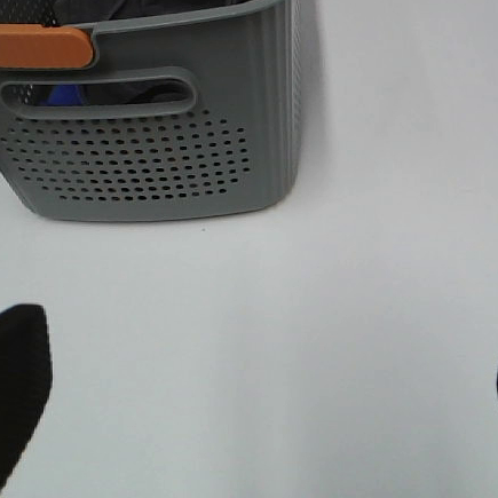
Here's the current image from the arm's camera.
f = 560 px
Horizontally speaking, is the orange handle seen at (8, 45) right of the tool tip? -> no
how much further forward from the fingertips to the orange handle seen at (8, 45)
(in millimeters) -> 226 mm
